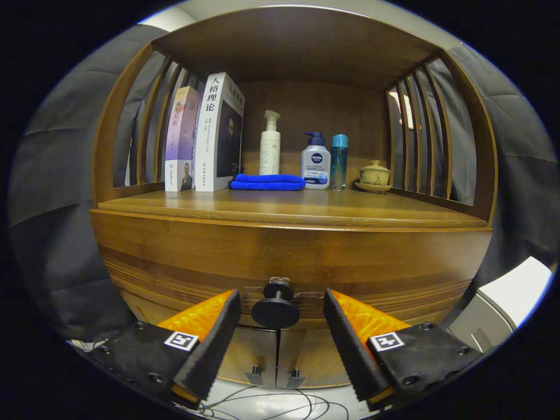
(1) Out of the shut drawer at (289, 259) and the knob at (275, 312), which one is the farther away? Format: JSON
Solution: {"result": "shut drawer"}
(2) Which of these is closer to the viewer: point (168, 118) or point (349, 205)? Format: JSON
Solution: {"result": "point (349, 205)"}
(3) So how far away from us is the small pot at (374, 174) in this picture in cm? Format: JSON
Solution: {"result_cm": 38.1}
